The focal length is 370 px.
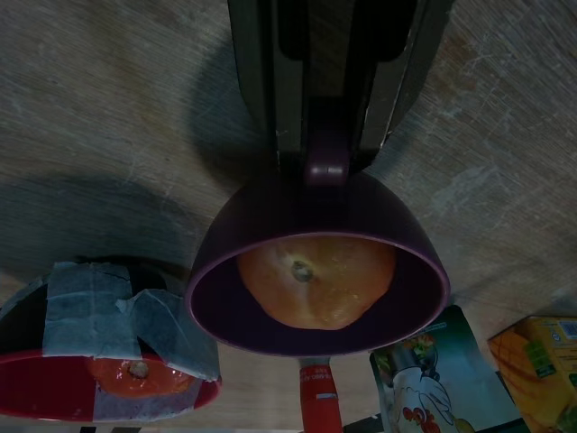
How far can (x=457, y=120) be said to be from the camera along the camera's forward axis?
156mm

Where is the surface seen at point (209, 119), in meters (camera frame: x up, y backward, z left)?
(0.039, -0.151, 0.033)

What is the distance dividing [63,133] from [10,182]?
0.045m

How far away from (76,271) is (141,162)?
78 mm

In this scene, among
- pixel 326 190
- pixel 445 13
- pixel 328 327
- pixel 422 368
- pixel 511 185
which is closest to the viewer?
pixel 445 13

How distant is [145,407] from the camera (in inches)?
9.78

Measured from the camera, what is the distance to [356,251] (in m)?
0.125

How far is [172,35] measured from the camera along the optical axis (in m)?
0.123

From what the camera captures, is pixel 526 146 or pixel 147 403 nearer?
pixel 526 146

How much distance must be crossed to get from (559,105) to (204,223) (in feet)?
0.581

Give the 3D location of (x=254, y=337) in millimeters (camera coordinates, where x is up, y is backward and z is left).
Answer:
(-49, -143, 13)

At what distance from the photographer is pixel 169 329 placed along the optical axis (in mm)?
191

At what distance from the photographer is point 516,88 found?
148mm

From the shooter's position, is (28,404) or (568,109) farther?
(28,404)

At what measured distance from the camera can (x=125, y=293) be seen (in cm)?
19.0

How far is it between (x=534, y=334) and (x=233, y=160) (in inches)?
13.00

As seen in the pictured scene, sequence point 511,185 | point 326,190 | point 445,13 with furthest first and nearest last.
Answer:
point 511,185, point 326,190, point 445,13

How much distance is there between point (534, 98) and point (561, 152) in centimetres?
4.5

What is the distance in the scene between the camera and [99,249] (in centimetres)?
21.3

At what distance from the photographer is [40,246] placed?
0.207 m

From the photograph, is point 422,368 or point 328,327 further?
point 422,368

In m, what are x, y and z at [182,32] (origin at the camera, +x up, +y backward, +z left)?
(0.061, -0.122, 0.036)
